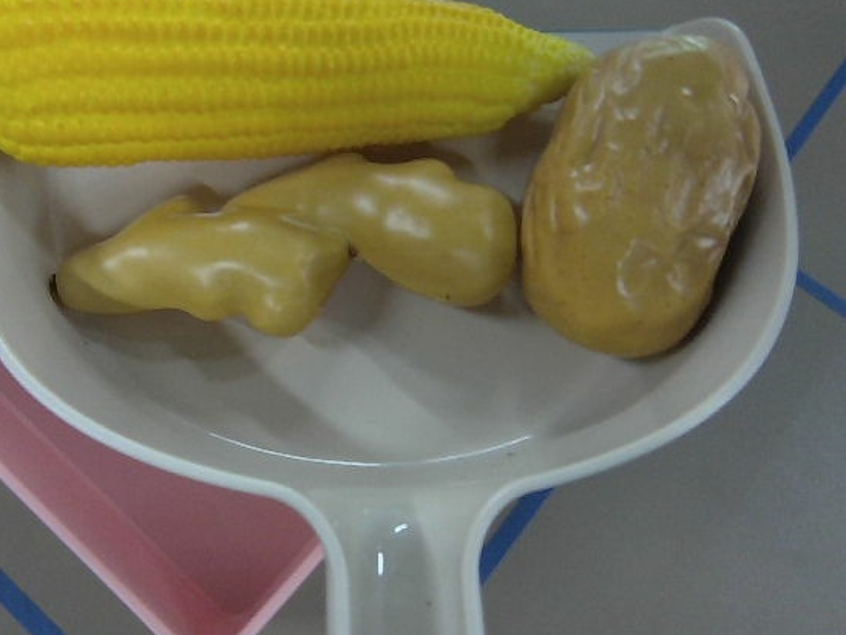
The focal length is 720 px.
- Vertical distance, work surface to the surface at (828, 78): 0.000 metres
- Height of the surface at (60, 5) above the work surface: 0.223 metres
